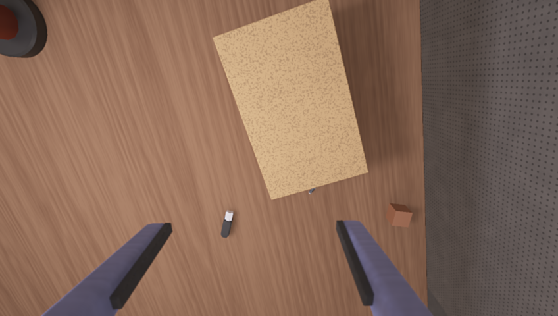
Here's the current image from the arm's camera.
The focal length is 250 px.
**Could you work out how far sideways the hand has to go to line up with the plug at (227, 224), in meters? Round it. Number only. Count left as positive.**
0.08

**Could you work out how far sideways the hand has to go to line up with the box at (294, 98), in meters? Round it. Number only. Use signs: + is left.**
-0.03

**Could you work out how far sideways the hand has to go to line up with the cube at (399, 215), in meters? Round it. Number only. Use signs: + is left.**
-0.21

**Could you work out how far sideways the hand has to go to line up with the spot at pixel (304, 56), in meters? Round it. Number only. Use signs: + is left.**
-0.04

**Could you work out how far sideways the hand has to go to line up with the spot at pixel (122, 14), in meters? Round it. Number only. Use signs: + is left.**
0.21

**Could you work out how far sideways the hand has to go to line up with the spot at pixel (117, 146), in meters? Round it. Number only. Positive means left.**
0.26

